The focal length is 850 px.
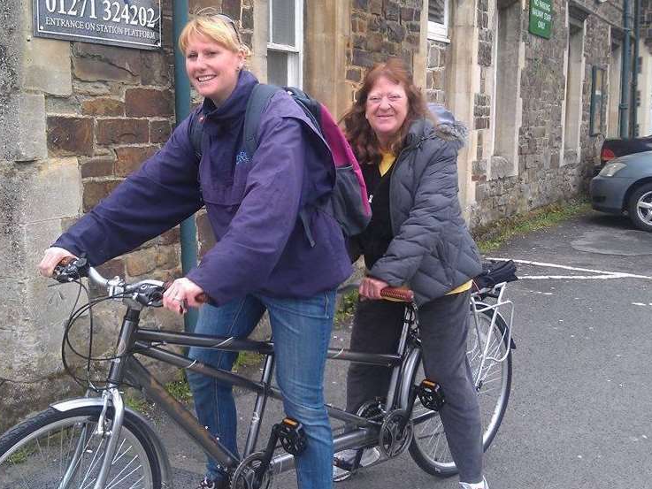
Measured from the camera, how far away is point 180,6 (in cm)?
484

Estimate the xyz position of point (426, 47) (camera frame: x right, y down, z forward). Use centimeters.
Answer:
(105, -205, 884)

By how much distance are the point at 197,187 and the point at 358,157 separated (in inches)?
28.9

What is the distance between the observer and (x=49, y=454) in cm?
262

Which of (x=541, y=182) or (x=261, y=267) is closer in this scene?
(x=261, y=267)

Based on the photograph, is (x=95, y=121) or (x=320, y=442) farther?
(x=95, y=121)

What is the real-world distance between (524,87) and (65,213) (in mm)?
9377

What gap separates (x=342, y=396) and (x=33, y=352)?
1851 mm

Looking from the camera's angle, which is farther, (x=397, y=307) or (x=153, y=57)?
(x=153, y=57)

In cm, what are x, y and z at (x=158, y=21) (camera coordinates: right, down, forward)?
(-95, -127, 482)

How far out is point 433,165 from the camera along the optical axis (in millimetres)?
3345

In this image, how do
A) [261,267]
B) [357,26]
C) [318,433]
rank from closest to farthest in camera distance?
1. [261,267]
2. [318,433]
3. [357,26]

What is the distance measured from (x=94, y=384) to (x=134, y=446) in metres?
0.25

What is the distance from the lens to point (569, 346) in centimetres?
631

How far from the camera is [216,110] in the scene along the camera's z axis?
2806 mm

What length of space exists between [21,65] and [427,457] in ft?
8.70

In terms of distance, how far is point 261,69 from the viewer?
5819 mm

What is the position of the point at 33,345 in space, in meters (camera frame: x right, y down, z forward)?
(-1.44, 0.50, 4.16)

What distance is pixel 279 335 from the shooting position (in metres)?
2.96

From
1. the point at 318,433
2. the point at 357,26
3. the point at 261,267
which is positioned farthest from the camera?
the point at 357,26

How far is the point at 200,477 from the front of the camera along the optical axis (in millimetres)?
4008

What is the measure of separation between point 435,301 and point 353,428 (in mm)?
621

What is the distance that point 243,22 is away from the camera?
560 cm
